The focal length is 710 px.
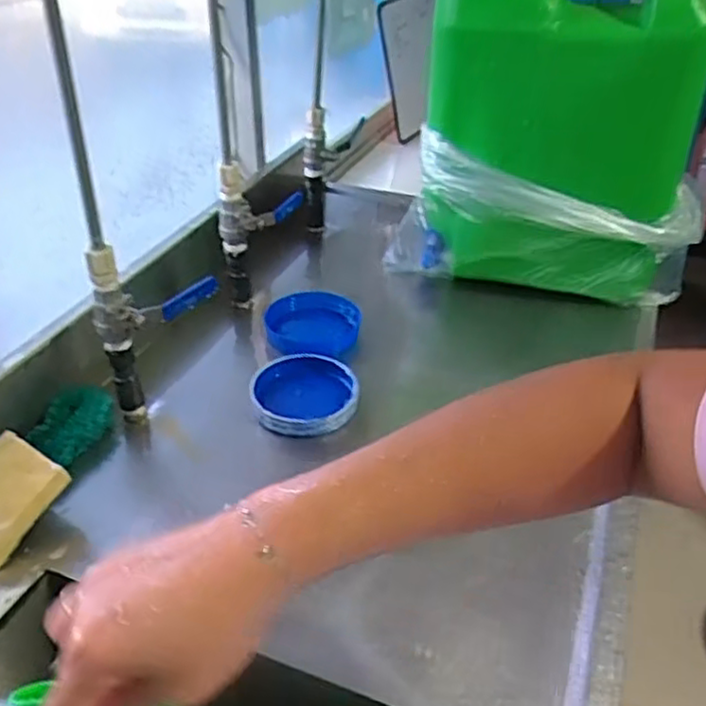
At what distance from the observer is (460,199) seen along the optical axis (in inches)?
37.40

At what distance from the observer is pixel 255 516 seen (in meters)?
0.32

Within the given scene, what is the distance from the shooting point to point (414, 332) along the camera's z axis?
1.03 metres

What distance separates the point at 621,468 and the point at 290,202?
0.67 metres

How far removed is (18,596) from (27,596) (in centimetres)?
1.0

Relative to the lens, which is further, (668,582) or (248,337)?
(668,582)

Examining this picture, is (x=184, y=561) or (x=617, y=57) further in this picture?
(x=617, y=57)

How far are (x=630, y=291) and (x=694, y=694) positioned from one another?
88.9 centimetres

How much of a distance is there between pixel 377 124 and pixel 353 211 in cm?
38.5

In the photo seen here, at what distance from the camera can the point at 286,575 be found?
12.09 inches

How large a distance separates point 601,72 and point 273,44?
55.9 centimetres

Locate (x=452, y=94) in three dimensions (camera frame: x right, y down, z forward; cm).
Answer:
(14.0, -36.4, 99.8)

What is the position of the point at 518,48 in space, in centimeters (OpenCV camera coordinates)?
(20.2, -37.1, 86.7)

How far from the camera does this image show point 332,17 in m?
1.33

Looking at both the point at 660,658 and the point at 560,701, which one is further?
the point at 660,658

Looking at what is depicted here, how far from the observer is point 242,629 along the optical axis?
11.94 inches

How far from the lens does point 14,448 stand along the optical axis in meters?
0.66

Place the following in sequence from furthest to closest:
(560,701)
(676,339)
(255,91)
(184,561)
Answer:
(676,339), (255,91), (560,701), (184,561)

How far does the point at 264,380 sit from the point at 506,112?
0.52m

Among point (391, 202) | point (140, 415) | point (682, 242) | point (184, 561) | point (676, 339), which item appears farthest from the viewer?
point (676, 339)

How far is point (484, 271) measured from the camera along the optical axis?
1.01 meters

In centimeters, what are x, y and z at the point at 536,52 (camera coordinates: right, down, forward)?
(22.2, -36.5, 86.2)

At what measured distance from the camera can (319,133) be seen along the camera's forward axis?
1099 mm
